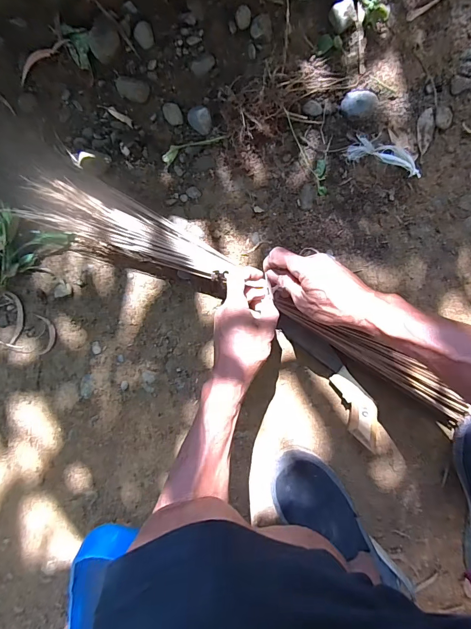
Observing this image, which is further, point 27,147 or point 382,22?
point 27,147

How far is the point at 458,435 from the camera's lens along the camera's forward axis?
1.734 feet

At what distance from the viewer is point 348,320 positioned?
0.41m

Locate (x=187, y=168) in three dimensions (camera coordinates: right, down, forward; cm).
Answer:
(-8.0, -24.3, 57.7)

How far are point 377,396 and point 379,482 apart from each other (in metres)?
0.14

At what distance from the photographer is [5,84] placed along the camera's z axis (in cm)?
56.0

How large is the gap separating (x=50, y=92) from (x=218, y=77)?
0.883ft

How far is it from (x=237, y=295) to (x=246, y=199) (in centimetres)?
20.8

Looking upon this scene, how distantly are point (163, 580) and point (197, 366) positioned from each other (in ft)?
1.29

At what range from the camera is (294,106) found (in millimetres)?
543

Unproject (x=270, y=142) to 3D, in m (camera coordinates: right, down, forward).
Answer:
(0.058, -0.280, 0.557)

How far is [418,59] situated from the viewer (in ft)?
1.71

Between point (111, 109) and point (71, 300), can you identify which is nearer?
point (111, 109)

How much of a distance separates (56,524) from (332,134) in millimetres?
801

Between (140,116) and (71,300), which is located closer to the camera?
(140,116)

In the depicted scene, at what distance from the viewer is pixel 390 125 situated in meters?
0.55

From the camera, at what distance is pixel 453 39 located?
1.673 feet

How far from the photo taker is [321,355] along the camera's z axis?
1.833 feet

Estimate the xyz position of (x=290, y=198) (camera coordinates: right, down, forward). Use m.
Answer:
(0.092, -0.193, 0.572)

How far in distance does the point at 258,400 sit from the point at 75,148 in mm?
508

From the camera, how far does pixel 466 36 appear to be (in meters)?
0.51
